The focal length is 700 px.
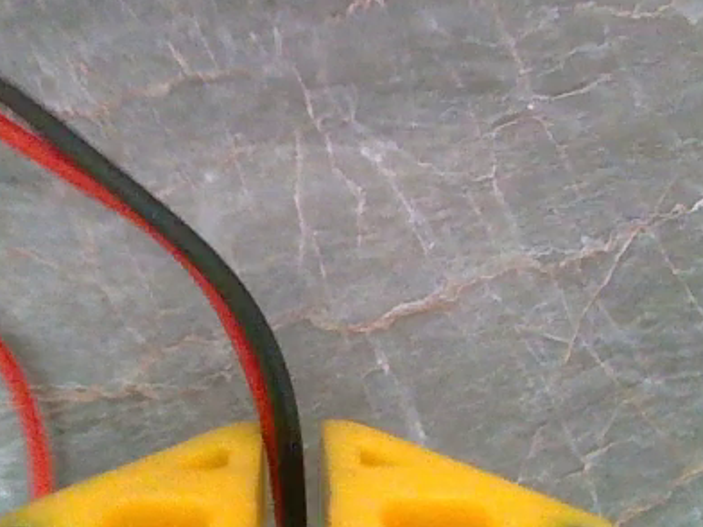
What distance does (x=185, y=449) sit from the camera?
0.082 m

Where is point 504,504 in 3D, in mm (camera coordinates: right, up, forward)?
(15, -24, 73)

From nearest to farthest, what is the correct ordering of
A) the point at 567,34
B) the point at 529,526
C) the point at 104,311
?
the point at 529,526, the point at 104,311, the point at 567,34

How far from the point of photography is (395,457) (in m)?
0.083

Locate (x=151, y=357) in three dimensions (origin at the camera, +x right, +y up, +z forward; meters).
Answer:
(-0.037, -0.017, 0.130)

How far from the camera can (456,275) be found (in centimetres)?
14.1

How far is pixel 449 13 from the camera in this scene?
0.146 m

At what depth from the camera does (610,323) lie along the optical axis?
146 mm

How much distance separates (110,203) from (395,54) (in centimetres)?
6.5

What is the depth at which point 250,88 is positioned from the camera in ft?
0.451

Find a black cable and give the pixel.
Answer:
(164, 226)

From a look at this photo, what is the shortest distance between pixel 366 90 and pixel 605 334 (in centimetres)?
6.8

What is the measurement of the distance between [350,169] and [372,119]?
11 millimetres

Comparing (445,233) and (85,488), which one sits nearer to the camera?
(85,488)

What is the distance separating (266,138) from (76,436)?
6.6 centimetres

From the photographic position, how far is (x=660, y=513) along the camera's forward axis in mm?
144

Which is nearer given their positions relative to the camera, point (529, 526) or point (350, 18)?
point (529, 526)

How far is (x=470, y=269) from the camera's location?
142 millimetres
